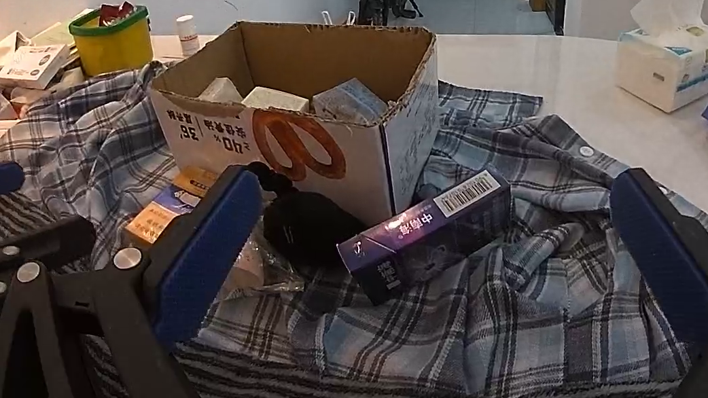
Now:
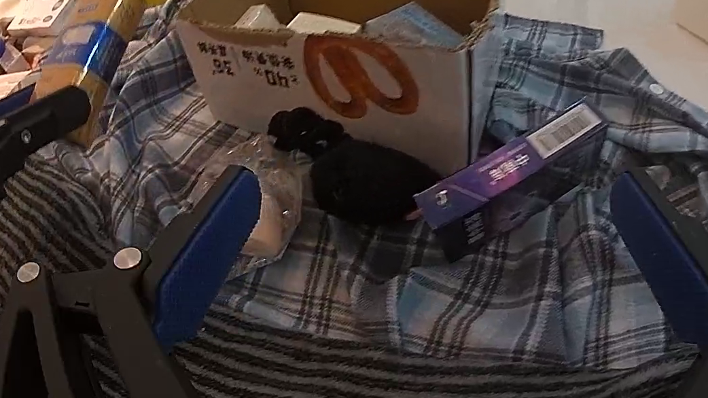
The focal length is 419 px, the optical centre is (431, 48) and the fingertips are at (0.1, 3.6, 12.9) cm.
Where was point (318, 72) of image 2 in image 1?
[265, 141]
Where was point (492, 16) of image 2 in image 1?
[407, 96]
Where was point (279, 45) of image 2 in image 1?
[233, 116]
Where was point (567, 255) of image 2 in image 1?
[475, 301]
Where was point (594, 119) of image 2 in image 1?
[495, 183]
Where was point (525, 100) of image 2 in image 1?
[454, 165]
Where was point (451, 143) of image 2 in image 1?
[376, 203]
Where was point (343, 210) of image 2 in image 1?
[290, 252]
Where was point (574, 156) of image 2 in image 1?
[481, 215]
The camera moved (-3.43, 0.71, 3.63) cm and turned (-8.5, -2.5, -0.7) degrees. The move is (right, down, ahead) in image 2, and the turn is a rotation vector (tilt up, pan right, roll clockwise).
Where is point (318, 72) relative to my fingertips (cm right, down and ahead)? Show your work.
Match in image 1: (265, 141)
Lens distortion: too large to triangulate
Depth by eye ~ 22.5 cm
Right of the camera ~ -6.3 cm
Down from the camera ~ 1.3 cm
Offset = (right, down, depth) - fingertips = (-6.3, 1.3, 22.5) - (0.1, 3.6, 12.9) = (-6.4, -2.3, 9.6) cm
Between the fingers? no
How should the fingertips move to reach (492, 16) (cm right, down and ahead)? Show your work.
Match in image 1: (407, 96)
Lens distortion: small
Without the rotation = (407, 96) rotated by (8.5, 2.5, 0.7) degrees = (425, 33)
Parallax in x = 425 - 492 = -67 px
Pixels from centre = 425 - 431 = -6 px
Depth = (focal length * move right - pixels from centre * move ahead) / parallax = (419 * (-3.43) - (-6) * 3.63) / (-67) = (-1437.17 - (-21.78)) / (-67) = -1415.39 / (-67) = 21.1 cm
Right of the camera = (x - centre x) * depth / focal length = (492 - 431) * 21.1 / 419 = 3.1 cm
Down from the camera = (y - centre y) * depth / focal length = (16 - 48) * 21.1 / 419 = -1.6 cm
Offset = (right, down, depth) - fingertips = (3.1, -1.6, 21.1) - (0.1, 3.6, 12.9) = (3.0, -5.2, 8.2) cm
Between the fingers? no
